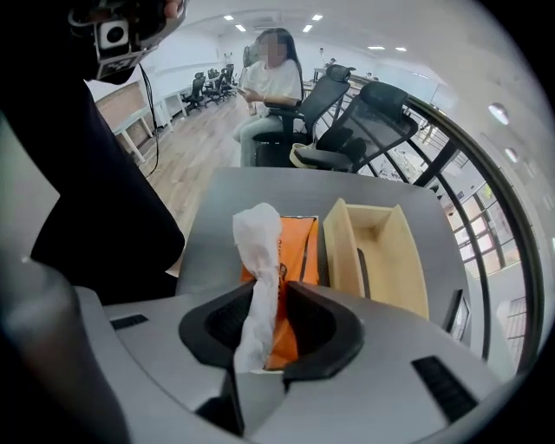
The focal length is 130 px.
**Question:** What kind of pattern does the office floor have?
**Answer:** Wood-plank grain

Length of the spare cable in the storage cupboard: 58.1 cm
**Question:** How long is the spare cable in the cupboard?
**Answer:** The spare cable is 58.1 cm long.

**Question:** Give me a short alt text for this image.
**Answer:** Wrist-camera view of a black-fingered gripper over a table in a bright office.

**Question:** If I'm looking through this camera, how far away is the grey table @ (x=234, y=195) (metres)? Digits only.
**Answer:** 0.272

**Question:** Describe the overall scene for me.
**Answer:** A gripper is reaching over a grey table that has an open wooden box, an orange item and some crumpled white material on it. Behind the table, a person in a white top sits among black office chairs in a bright, open office. A railing runs along the right side, with windows beyond it.

